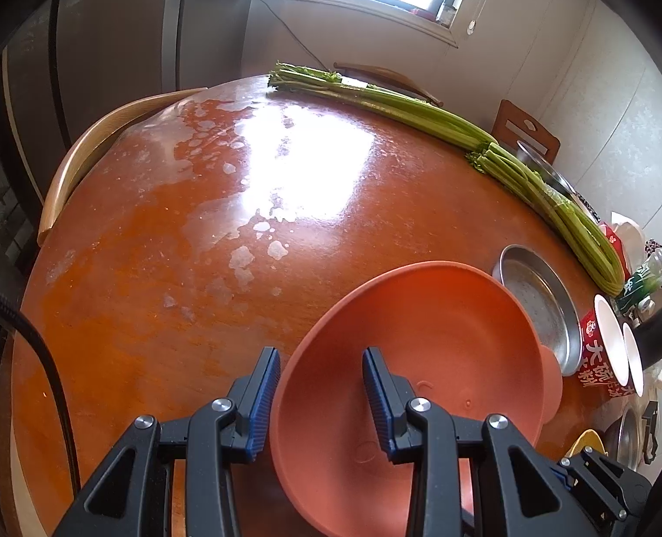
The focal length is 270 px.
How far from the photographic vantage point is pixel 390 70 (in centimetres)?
94.5

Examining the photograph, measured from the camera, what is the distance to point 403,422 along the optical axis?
0.070 m

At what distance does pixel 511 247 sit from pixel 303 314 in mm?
208

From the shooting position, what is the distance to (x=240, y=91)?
0.335 m

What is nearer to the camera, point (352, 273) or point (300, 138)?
point (352, 273)

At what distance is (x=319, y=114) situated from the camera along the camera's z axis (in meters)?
0.325

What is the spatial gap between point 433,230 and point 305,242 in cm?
12.2

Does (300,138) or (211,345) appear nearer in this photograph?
(211,345)

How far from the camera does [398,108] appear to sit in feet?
1.231

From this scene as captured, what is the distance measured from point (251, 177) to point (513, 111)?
1256mm

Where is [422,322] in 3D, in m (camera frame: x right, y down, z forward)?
(0.051, 0.029, 0.138)

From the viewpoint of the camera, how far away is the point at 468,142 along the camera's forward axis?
38.6 centimetres

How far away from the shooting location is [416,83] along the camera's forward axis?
98.3 centimetres

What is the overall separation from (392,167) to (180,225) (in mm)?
224

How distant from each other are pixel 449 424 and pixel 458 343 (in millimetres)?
83

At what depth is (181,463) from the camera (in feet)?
0.282

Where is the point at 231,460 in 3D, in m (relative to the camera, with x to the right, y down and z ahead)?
(-0.029, 0.056, 0.060)

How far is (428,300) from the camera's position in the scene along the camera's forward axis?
5.48 inches

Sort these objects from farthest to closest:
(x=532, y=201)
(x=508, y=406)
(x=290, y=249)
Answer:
(x=532, y=201)
(x=290, y=249)
(x=508, y=406)

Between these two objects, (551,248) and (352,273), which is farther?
(551,248)

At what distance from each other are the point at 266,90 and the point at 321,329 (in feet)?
1.352

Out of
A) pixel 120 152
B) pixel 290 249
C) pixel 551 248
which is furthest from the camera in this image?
pixel 551 248

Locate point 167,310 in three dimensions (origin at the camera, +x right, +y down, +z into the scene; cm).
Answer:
(-9.0, 2.2, 12.6)
